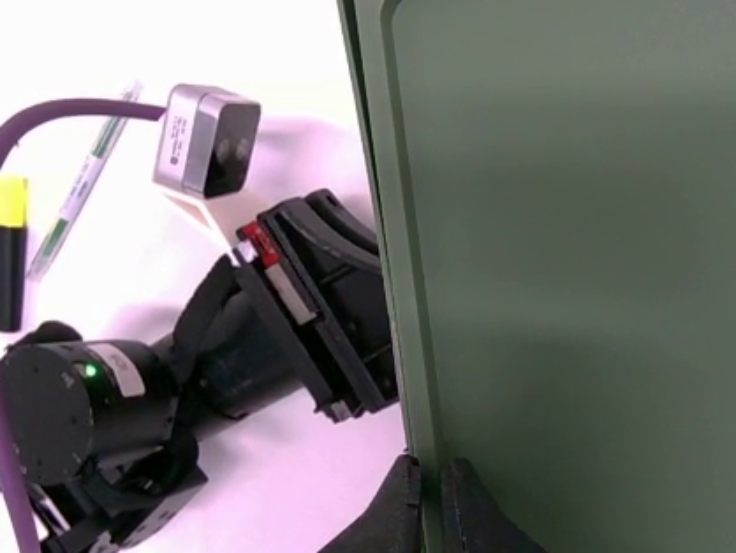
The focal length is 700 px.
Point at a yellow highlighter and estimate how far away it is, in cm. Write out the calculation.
Position in the image: (7, 201)
Edges: (7, 176), (7, 331)
Apparent size = 331 - 176 = 155 px
Actual size ~ 10.3 cm
Distance from the camera = focal length * actual size / apparent size = 700 * 10.3 / 155 = 46.5 cm
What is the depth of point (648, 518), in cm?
14.1
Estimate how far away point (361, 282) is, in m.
0.30
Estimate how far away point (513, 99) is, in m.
0.13
